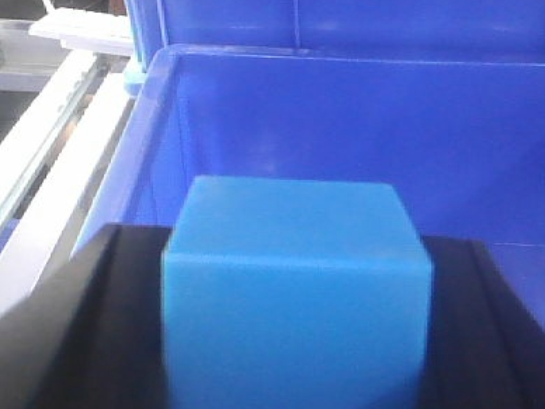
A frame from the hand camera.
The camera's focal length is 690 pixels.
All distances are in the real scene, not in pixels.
Prompt: Point column 339, row 49 is how far from point column 403, row 27? Tell me briefly.
Response: About 2.0 in apart.

Prompt: What's the depth of point column 357, row 145 in this frame? Tell me briefly.
Response: 20.7 in from the camera.

Prompt: How far is it from point column 423, row 121 over to point column 357, row 145? Tell me briefly.
Response: roughly 2.1 in

Prompt: Straight-line distance, point column 399, row 138 to point column 107, row 130? Tell me briefly.
Response: Roughly 13.6 in.

Prompt: By what amount is point column 107, row 130 deeper than point column 339, row 49? Tell me briefly.
Response: By about 8.9 in.

